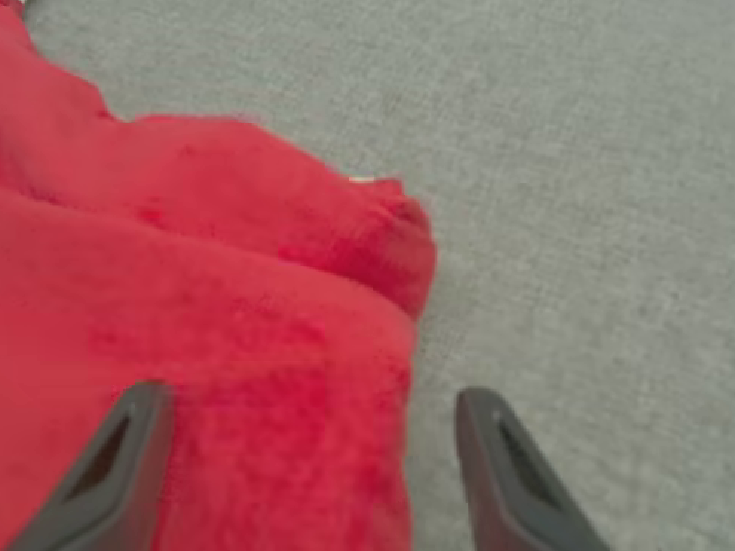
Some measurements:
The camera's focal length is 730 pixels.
The spot at pixel (x=73, y=54) is farther from the camera than the spot at pixel (x=637, y=523) by 74 mm.
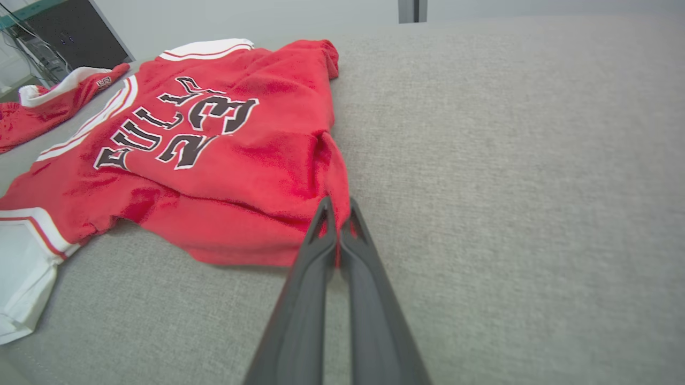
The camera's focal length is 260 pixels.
The spot at pixel (x=440, y=106) is farther from the camera than the garment located at (x=241, y=160) by 34 mm.
